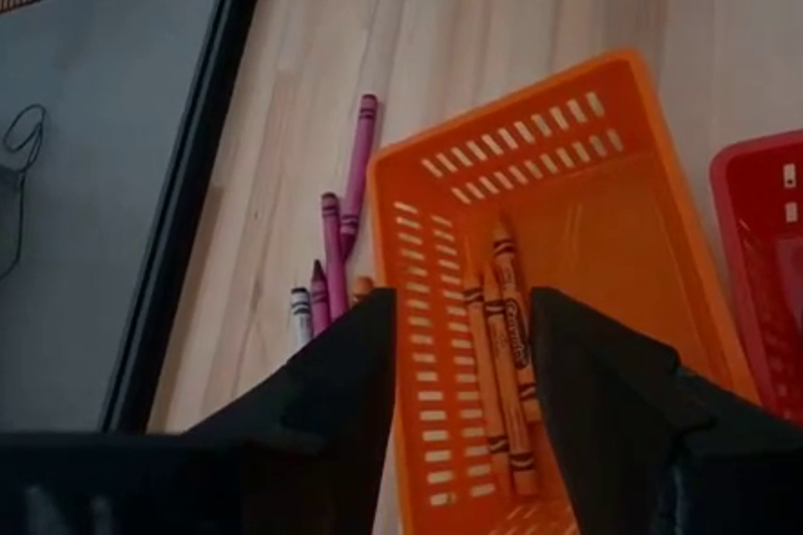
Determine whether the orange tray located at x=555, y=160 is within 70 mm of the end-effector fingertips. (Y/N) N.
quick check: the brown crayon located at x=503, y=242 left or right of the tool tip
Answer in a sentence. The brown crayon located at x=503, y=242 lies to the gripper's right.
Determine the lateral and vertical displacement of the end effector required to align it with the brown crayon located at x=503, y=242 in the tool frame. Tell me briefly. Move 0.025 m to the right and 0.043 m down.
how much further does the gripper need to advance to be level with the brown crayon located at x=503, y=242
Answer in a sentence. The approach depth from the fingertips to the brown crayon located at x=503, y=242 is about 0.138 m.
